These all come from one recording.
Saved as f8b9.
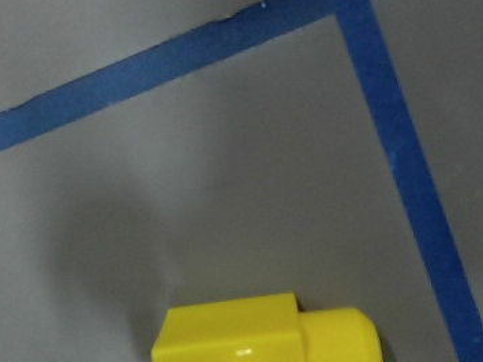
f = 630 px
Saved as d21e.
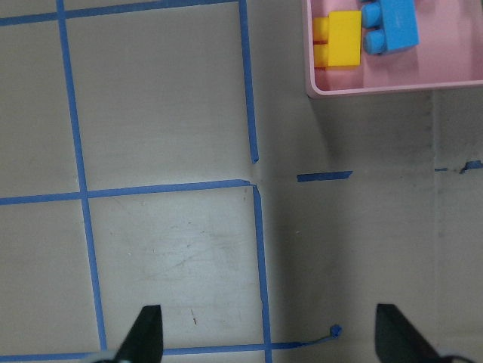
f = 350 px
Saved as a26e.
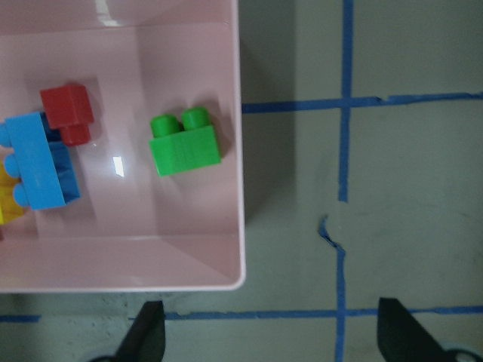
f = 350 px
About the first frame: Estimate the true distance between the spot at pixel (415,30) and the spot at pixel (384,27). 0.8 centimetres.
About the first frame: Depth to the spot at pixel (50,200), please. 17.9 centimetres.
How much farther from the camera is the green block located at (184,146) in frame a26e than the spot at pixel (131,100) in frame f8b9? 16.3 centimetres.
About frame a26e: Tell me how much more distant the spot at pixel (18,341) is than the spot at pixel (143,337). 31.7 centimetres.
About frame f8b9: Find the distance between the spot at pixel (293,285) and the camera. 18.0 centimetres.
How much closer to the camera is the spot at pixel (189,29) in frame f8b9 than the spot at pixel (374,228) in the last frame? 21.1 centimetres.
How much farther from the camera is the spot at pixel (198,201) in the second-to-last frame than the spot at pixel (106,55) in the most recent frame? 14.1 centimetres.
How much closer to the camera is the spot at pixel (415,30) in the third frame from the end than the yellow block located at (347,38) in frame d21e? 25.7 centimetres.
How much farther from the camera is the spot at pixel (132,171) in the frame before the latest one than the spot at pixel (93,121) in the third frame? 12.7 centimetres.
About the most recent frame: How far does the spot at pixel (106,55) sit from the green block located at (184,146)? 12.3 centimetres.
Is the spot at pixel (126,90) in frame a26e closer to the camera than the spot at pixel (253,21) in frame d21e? Yes.
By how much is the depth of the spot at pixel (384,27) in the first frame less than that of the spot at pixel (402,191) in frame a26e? 20.4 centimetres.
